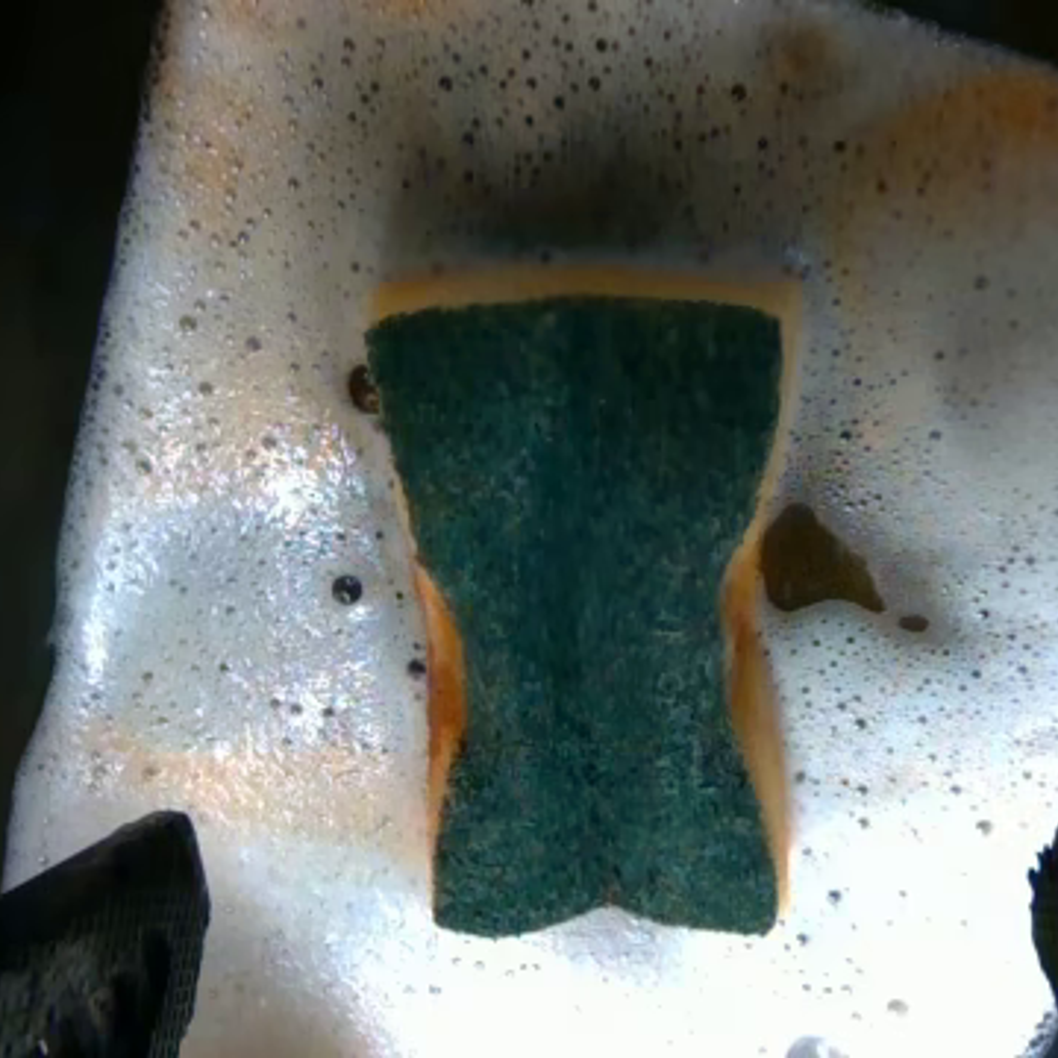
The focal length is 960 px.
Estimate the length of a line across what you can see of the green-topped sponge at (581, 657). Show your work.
Actual size ≈ 9.3 cm
Edge pixels: (581, 265), (581, 915)
Apparent size = 915 - 265 = 650 px
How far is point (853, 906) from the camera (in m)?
0.164
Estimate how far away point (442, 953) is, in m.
0.165
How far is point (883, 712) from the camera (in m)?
0.154
